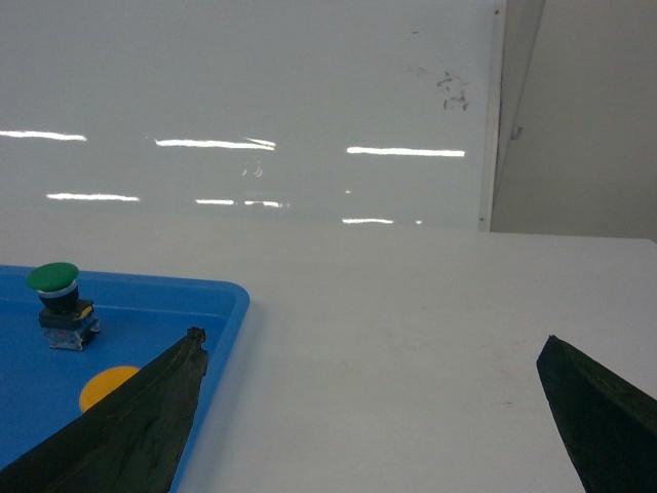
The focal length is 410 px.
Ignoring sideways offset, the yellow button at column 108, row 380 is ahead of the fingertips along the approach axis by 10.3 cm.
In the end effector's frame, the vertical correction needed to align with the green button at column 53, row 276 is 11.6 cm down.
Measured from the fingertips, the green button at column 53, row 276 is 34.3 cm away.
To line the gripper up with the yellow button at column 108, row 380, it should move 15.3 cm left and 12.5 cm down.
